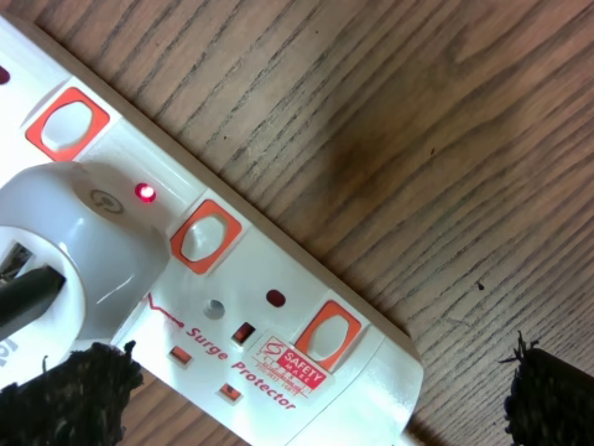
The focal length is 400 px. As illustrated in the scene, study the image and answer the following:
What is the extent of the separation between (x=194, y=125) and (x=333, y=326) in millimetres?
89

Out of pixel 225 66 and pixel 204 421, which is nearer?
pixel 225 66

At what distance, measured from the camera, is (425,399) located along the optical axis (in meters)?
0.17

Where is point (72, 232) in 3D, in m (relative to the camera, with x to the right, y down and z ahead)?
(-0.055, 0.002, 0.102)

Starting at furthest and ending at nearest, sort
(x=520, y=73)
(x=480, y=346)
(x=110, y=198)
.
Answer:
1. (x=480, y=346)
2. (x=520, y=73)
3. (x=110, y=198)

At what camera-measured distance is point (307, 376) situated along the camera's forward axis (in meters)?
0.14

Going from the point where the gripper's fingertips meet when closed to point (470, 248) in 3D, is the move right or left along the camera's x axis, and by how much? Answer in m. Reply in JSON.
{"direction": "right", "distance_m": 0.062}

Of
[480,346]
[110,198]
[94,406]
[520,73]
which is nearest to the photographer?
[94,406]

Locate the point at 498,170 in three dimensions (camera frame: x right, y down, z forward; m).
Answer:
(0.076, -0.020, 0.146)

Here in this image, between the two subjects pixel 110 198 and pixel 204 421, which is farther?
pixel 204 421

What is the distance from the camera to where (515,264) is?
154 millimetres

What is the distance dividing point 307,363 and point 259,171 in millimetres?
72

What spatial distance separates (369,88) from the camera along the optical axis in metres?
0.14

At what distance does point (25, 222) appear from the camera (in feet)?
0.33

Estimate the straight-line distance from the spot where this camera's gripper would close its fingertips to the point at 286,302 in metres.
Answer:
0.05

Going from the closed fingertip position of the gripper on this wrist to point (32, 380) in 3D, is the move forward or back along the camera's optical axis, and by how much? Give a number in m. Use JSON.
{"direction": "back", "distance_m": 0.022}

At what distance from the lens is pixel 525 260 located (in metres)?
0.15

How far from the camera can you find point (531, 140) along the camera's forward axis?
0.14 meters

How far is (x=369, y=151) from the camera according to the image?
14.8cm

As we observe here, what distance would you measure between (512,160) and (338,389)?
0.11m

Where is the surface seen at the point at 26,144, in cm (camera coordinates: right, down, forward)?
(-8.5, -2.5, 13.1)

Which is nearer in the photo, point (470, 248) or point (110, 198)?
point (110, 198)

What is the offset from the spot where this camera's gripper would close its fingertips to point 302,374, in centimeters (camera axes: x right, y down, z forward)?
(-0.4, 2.0, 4.8)

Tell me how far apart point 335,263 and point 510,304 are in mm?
74

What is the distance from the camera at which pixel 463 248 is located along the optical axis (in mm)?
154

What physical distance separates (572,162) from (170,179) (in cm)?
14.6

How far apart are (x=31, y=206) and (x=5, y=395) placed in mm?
50
